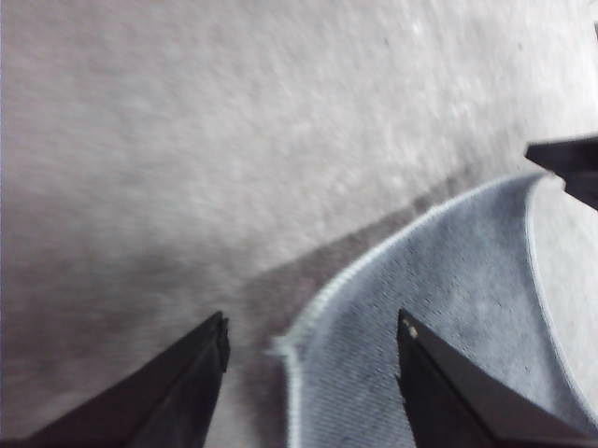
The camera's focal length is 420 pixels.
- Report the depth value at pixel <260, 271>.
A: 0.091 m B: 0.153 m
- B
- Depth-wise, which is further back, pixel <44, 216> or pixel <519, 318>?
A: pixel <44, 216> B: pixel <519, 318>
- B
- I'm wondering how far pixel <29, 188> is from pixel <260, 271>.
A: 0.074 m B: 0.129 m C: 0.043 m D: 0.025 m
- A
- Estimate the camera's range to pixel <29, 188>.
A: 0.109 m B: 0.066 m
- A
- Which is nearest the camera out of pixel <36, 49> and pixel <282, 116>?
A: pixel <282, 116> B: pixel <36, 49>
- B
